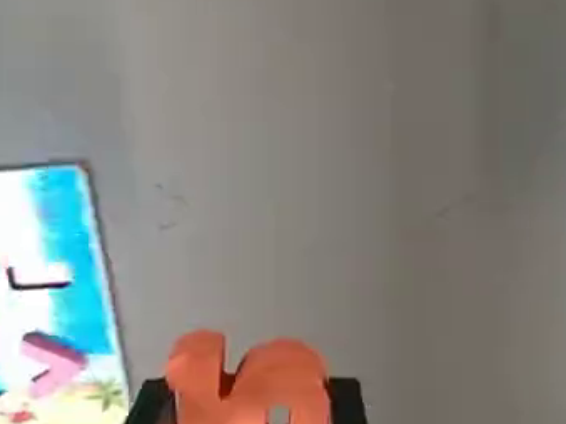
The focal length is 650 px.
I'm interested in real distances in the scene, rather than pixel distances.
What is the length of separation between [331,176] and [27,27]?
150 millimetres

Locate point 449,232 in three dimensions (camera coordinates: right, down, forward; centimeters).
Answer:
(7.5, 0.9, 29.1)

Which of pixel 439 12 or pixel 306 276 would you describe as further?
pixel 306 276

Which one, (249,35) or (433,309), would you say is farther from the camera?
(433,309)

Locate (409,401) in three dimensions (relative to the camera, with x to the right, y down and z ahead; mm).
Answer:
(61, 91, 316)

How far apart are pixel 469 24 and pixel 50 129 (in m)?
0.19

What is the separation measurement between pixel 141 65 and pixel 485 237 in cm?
17.1

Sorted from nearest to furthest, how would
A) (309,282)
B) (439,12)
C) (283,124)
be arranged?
(439,12) → (283,124) → (309,282)

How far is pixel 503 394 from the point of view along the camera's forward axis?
12.17 inches

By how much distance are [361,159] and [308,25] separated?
0.06 m

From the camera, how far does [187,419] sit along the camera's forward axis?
0.15m

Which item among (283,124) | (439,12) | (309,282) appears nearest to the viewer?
(439,12)

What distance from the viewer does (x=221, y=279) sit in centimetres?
30.8

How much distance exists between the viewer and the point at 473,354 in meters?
0.31

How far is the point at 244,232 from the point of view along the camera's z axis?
300 millimetres

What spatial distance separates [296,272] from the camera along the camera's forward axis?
0.30 metres

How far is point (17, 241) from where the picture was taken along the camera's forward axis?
310mm

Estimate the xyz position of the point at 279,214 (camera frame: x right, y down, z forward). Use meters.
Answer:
(-0.001, 0.001, 0.296)

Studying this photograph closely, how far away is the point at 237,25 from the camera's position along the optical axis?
274 mm

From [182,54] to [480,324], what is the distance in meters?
0.18

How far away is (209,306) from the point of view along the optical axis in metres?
0.31

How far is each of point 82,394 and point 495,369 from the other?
0.20 meters

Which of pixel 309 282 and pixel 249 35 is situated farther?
pixel 309 282
